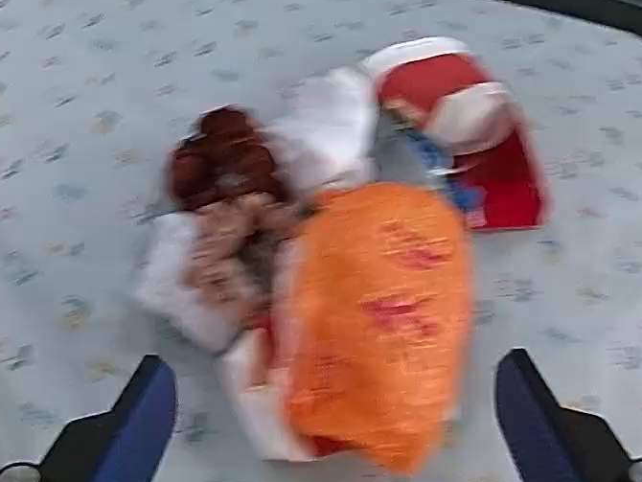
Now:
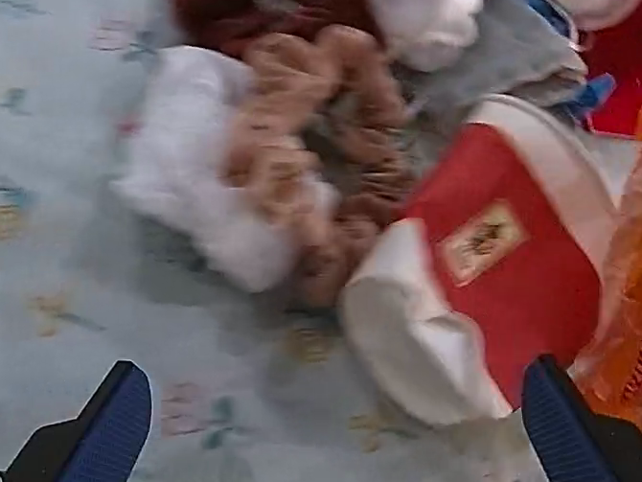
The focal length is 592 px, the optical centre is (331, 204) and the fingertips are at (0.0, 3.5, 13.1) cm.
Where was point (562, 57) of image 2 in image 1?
[426, 184]
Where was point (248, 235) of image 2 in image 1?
[201, 316]
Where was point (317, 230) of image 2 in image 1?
[241, 311]
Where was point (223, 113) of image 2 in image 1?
[185, 251]
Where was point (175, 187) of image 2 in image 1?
[163, 292]
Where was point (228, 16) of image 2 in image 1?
[200, 191]
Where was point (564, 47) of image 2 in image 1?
[428, 176]
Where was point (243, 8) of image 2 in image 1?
[208, 184]
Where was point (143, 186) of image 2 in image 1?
[147, 293]
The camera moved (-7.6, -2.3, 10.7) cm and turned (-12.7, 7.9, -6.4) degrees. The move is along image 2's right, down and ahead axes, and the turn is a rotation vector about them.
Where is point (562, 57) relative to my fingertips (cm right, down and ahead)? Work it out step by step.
Same point in image 1: (426, 184)
Lens distortion: too large to triangulate
Depth by eye: about 21.0 cm
Right of the camera: about 8.9 cm
Down from the camera: about -5.6 cm
From the fingertips = (right, down, depth) - fingertips = (8.9, -5.6, 21.0) - (0.0, 3.5, 13.1) = (8.9, -9.1, 7.9) cm
Between the fingers? no
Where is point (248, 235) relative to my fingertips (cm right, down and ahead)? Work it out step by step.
Same point in image 1: (201, 316)
Lens distortion: small
With the camera's turn undone = (201, 316) rotated by (12.7, -7.9, 6.4) degrees = (110, 165)
Parallax in x = 110 - 248 = -138 px
Pixels from centre = 110 - 331 = -221 px
Depth = (focal length * move right - pixels from centre * move ahead) / parallax = (592 * (-7.6) - (-221) * 10.7) / (-138) = (-4499.2 - (-2364.7)) / (-138) = -2134.5 / (-138) = 15.5 cm
Right of the camera = (x - centre x) * depth / focal length = (248 - 331) * 15.5 / 592 = -2.2 cm
Down from the camera = (y - centre y) * depth / focal length = (235 - 204) * 15.5 / 592 = 0.8 cm
From the fingertips = (right, down, depth) - fingertips = (-2.2, 0.8, 15.5) - (0.0, 3.5, 13.1) = (-2.2, -2.7, 2.4) cm
Between the fingers? no
